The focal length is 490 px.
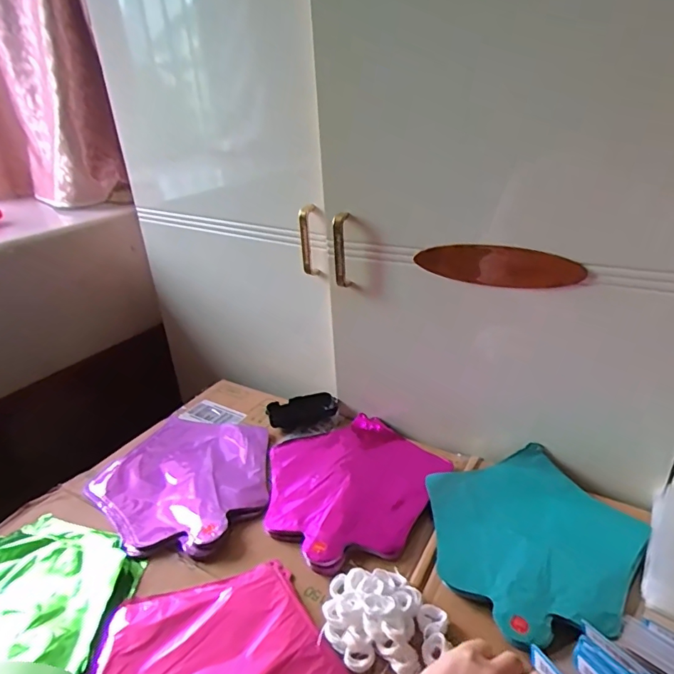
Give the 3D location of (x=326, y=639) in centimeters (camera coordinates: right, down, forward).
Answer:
(-1.0, 28.4, 45.9)

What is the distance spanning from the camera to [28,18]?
1.29 metres

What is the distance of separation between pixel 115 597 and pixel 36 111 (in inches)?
53.44

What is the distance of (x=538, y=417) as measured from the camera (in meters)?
0.66

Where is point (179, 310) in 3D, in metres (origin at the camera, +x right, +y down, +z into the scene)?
(-0.368, -0.061, 1.140)

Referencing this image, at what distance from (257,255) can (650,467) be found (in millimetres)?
869

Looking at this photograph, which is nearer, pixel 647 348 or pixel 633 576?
pixel 633 576

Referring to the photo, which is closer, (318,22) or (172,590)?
(172,590)

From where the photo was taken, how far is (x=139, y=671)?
44.7 cm

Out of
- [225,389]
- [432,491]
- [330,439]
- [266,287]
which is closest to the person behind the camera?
[432,491]

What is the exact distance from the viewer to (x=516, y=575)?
502 millimetres

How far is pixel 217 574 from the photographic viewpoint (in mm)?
547

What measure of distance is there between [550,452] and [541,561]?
180mm

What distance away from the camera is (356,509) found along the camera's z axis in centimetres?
59.8

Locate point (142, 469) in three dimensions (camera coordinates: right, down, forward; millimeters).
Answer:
(-284, 193, 713)

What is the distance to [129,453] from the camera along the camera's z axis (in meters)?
0.74

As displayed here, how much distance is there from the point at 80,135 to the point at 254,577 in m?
1.16

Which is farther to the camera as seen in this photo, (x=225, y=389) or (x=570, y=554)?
(x=225, y=389)

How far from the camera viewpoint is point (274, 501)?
618mm

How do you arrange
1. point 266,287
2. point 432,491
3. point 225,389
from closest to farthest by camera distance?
point 432,491 < point 225,389 < point 266,287

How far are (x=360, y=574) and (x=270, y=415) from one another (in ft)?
1.07

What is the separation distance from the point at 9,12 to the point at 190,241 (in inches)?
36.78

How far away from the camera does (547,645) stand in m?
0.44
